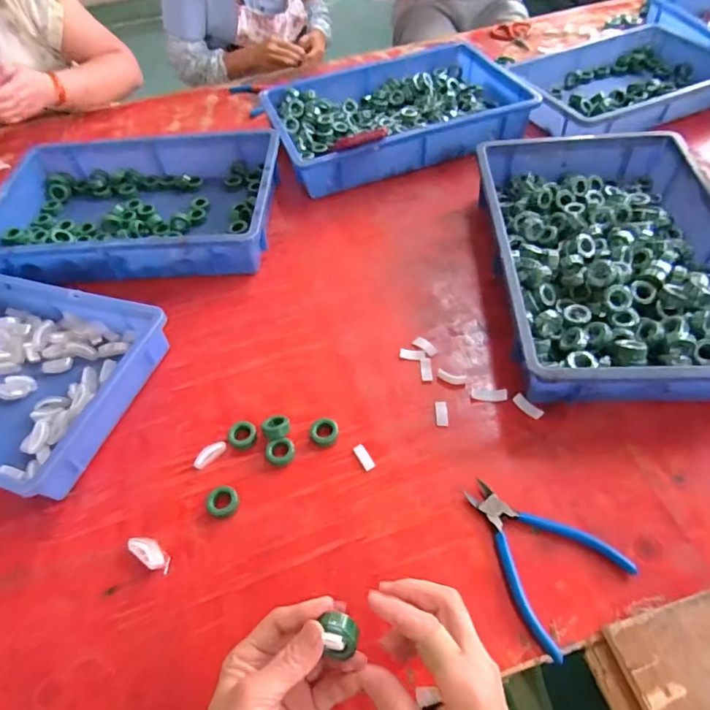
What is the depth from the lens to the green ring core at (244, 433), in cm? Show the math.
Edges: (227, 435), (257, 435)
True size parallel to the image plane ≈ 3.3 cm
Size in pixels = 257 - 227 = 30 px
Focal length ≈ 480 px
Distance from the camera = focal length * true size / size in pixels = 480 * 3.3 / 30 = 52.8 cm
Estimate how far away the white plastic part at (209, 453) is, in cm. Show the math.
Edges: (193, 467), (225, 442)
True size parallel to the image plane ≈ 4.4 cm
Size in pixels = sqrt((225 - 193)^2 + (467 - 442)^2) = 41 px
Distance from the camera = focal length * true size / size in pixels = 480 * 4.4 / 41 = 51.5 cm
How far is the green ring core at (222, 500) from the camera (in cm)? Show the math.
Edges: (205, 502), (239, 502)
True size parallel to the image plane ≈ 3.5 cm
Size in pixels = 239 - 205 = 34 px
Distance from the camera = focal length * true size / size in pixels = 480 * 3.5 / 34 = 49.4 cm
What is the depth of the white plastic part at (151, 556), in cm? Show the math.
Edges: (131, 538), (167, 572)
True size parallel to the image plane ≈ 4.8 cm
Size in pixels = sqrt((167 - 131)^2 + (572 - 538)^2) = 50 px
Distance from the camera = focal length * true size / size in pixels = 480 * 4.8 / 50 = 46.1 cm
